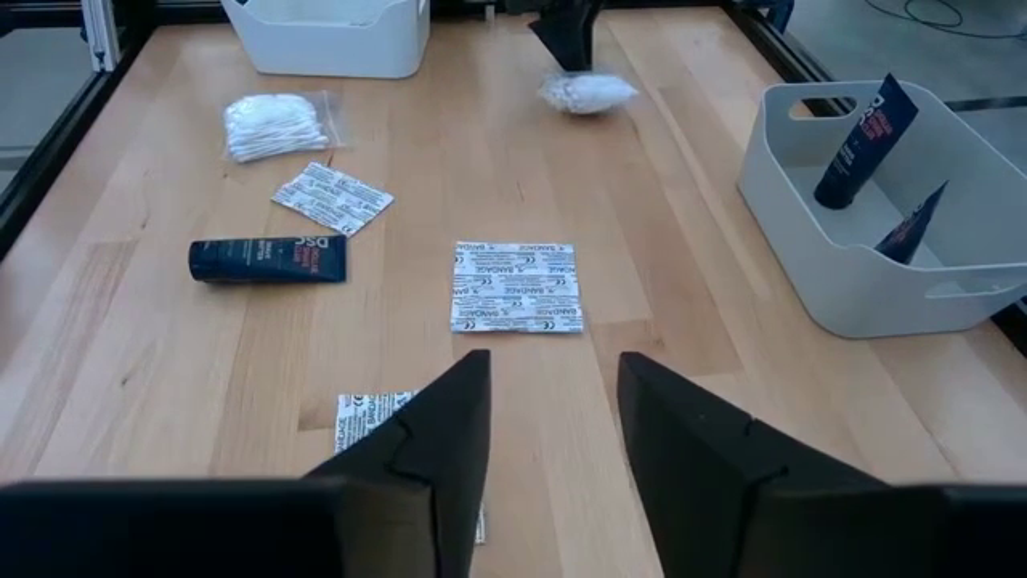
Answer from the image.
Input: Could a parallel gripper set to 0.6 inches close around the small dark tube at [886, 119]? (Y/N)
Output: N
Input: Let me know the length of the small dark tube at [886, 119].
Output: 3.9 inches
